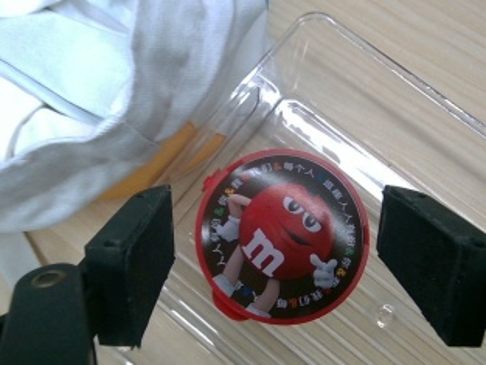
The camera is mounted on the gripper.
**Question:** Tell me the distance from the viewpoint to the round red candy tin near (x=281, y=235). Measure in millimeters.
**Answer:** 121

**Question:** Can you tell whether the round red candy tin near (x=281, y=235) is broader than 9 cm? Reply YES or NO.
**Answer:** NO

